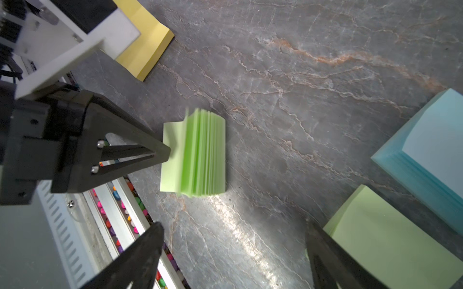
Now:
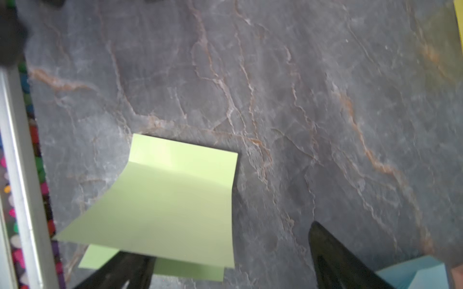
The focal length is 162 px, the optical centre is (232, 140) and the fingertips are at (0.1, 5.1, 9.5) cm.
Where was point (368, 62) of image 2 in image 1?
[281, 9]
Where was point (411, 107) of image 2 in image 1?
[335, 5]
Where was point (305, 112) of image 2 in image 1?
[256, 69]
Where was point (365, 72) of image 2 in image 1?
[282, 15]
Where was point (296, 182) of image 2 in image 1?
[276, 114]
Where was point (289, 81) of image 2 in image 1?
[235, 61]
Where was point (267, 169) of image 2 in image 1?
[251, 120]
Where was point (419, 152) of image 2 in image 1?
[365, 26]
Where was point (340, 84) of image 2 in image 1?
[270, 36]
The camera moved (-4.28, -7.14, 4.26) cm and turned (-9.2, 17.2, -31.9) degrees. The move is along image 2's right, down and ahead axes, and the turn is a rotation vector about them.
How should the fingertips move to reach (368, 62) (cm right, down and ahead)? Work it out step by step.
Same point in image 1: (281, 9)
Lens distortion: small, but non-square pixels can throw off triangulation
Estimated depth ≈ 14.6 cm
Right of the camera ≈ 12.2 cm
Down from the camera ≈ -6.5 cm
From the fingertips = (right, down, depth) − fingertips = (12.2, -6.5, 14.6) − (0.1, 5.1, 9.5) = (12.1, -11.6, 5.1) cm
Would the fingertips close on that exact spot? no
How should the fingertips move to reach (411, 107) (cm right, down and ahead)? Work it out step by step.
Same point in image 1: (335, 5)
Lens distortion: small, but non-square pixels can throw off triangulation
Estimated depth ≈ 14.9 cm
Right of the camera ≈ 16.5 cm
Down from the camera ≈ -2.8 cm
From the fingertips = (right, down, depth) − fingertips = (16.5, -2.8, 14.9) − (0.1, 5.1, 9.5) = (16.4, -7.9, 5.4) cm
Would the fingertips close on that exact spot? no
